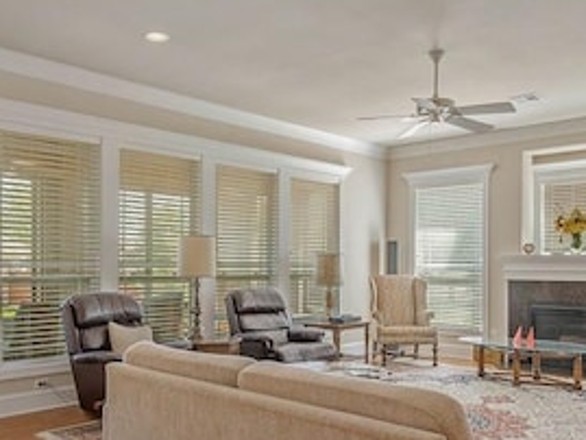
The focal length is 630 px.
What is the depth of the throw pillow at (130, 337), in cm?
478.9
